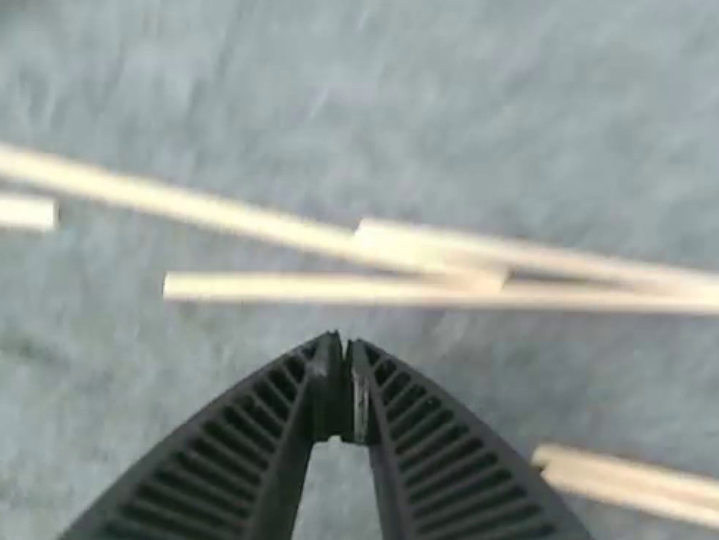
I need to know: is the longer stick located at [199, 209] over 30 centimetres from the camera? nope
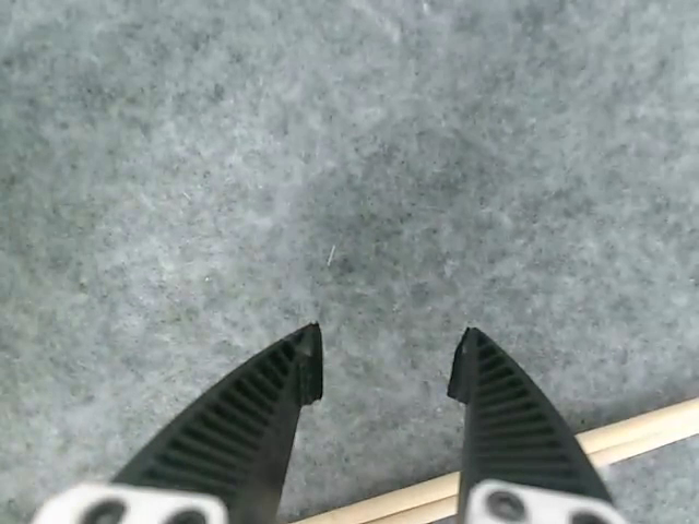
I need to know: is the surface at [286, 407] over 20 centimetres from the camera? nope
